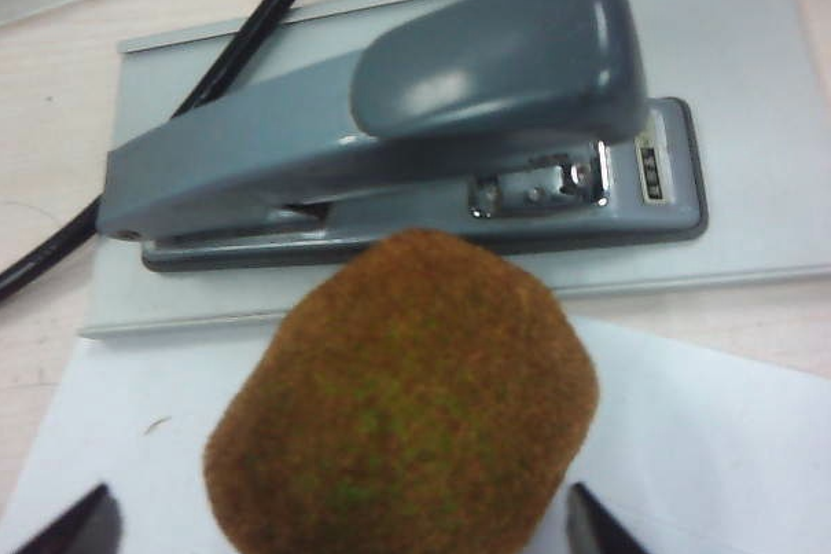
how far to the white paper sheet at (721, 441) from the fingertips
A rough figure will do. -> Close to 0.08 m.
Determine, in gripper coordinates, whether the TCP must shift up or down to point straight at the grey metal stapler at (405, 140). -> In the gripper's frame, pointing straight at the grey metal stapler at (405, 140) requires the gripper to move up.
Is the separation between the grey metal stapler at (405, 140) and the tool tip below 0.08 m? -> Yes
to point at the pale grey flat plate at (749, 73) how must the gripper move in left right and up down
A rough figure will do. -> Just 0.09 m to the right and 0.04 m up.
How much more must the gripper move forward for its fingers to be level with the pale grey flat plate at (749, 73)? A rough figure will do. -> 0.08 m or so.
